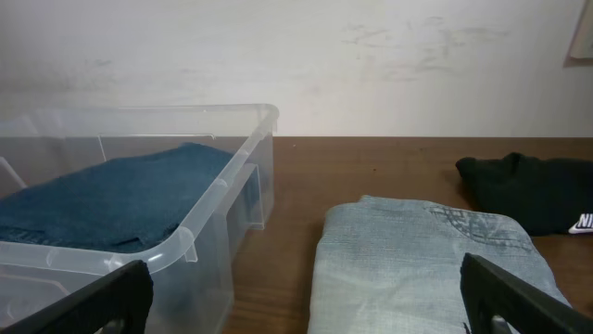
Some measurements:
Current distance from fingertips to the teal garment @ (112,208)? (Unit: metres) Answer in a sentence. Measured from the fingertips, the teal garment @ (112,208) is 0.316 m away.
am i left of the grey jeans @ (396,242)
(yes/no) yes
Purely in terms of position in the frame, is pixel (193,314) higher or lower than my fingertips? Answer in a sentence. In the frame, pixel (193,314) appears lower than the fingertips.
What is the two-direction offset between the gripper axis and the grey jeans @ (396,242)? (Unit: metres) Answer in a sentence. In the gripper frame, pointing the fingers straight at the grey jeans @ (396,242) calls for a shift of 0.092 m to the right and 0.106 m down.
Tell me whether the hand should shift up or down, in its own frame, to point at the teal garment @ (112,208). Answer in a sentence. To aim directly at the teal garment @ (112,208), the end effector must shift, in its own frame, down.
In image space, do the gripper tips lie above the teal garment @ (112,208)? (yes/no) No.
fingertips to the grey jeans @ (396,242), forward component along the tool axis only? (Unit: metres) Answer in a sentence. Along the gripper's pointing direction, the grey jeans @ (396,242) lies ahead of the fingertips by 0.149 m.
